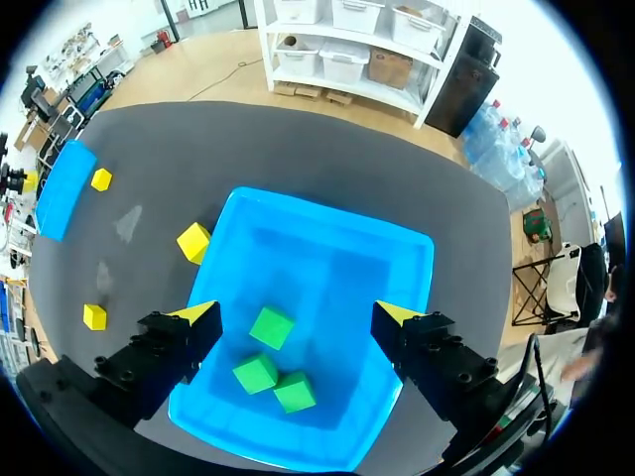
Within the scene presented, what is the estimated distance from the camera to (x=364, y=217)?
149 mm

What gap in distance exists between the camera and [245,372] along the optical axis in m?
0.15

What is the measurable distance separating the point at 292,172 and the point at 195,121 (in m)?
0.21

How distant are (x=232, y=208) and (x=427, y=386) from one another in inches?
6.54

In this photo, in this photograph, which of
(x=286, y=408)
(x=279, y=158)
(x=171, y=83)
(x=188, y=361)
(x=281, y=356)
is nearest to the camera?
(x=188, y=361)

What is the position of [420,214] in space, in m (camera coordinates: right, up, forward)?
(0.140, 0.020, 0.228)

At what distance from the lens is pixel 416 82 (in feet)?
3.64

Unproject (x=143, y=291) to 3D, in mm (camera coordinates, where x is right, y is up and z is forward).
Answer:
(-210, -78, 205)

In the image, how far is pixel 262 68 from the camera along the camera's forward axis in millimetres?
1426

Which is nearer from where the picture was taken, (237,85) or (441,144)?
(441,144)

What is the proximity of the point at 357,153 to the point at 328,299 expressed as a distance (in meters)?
0.18

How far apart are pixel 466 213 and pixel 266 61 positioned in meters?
1.49

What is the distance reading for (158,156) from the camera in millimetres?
270

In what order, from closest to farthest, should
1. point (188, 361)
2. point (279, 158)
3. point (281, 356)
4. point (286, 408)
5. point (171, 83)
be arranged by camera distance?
1. point (188, 361)
2. point (286, 408)
3. point (281, 356)
4. point (279, 158)
5. point (171, 83)

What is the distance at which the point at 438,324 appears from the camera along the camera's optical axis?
7.3cm

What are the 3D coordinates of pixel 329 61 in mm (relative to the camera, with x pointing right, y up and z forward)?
(149, 1025, 955)

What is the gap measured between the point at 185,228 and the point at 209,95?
169.7 cm

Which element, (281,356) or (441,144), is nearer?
(281,356)

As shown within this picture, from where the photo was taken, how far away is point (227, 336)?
0.614 feet

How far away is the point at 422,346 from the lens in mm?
65

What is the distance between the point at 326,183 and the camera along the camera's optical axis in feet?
0.79

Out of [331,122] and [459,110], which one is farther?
[459,110]

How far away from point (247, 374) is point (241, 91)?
1.75 metres
